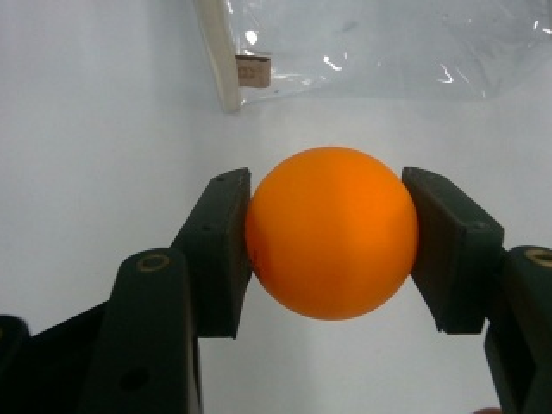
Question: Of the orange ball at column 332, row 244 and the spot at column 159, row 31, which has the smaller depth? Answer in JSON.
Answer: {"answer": "orange ball at column 332, row 244"}

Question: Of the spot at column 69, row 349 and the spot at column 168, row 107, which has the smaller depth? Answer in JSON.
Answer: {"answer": "spot at column 69, row 349"}

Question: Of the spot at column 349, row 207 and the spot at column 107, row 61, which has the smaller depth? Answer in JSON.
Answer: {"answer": "spot at column 349, row 207"}

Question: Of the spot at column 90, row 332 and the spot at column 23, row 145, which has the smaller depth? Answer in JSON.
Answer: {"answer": "spot at column 90, row 332"}

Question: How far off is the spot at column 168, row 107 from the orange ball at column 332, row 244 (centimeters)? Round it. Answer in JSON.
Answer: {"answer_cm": 20}

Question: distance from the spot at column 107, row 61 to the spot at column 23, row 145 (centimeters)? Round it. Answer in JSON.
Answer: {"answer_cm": 8}

